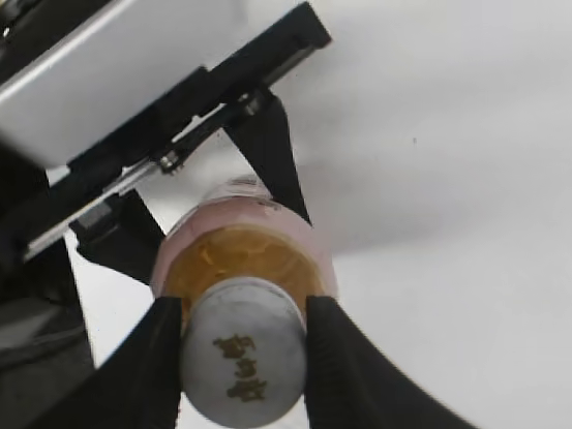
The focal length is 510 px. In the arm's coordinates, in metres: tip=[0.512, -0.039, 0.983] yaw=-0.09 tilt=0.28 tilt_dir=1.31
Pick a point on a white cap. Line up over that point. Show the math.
White cap: pixel (243, 355)
Where the gripper would land: (246, 335)
Offset right in the image ≈ -0.002 m
Offset up in the image ≈ 0.000 m
Image right, in the arm's axes = (cos(yaw), sin(yaw)) = (cos(-0.09), sin(-0.09)) = (0.996, -0.090)
Image up, in the arm's axes = (-sin(yaw), cos(yaw)) = (0.090, 0.996)
Move = offset right · image right + offset up · image up = -0.002 · (0.996, -0.090) + 0.000 · (0.090, 0.996) = (-0.002, 0.000) m
Target = tip + move = (0.512, -0.039) + (-0.002, 0.000) = (0.510, -0.039) m
Length of the move = √((-0.002)² + 0.000²) = 0.002 m
Already lined up (within 0.02 m)? 0.002 < 0.02, so yes
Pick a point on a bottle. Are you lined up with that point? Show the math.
Bottle: pixel (239, 253)
Where the gripper would land: (246, 335)
Offset right in the image ≈ 0.000 m
Offset up in the image ≈ 0.014 m
Image right, in the arm's axes = (cos(yaw), sin(yaw)) = (cos(-0.09), sin(-0.09)) = (0.996, -0.090)
Image up, in the arm's axes = (-sin(yaw), cos(yaw)) = (0.090, 0.996)
Move = offset right · image right + offset up · image up = 0.000 · (0.996, -0.090) + 0.014 · (0.090, 0.996) = (0.001, 0.014) m
Target = tip + move = (0.512, -0.039) + (0.001, 0.014) = (0.513, -0.025) m
Length of the move = √(0.001² + 0.014²) = 0.014 m
Lined up (within 0.02 m)? 0.014 < 0.02, so yes
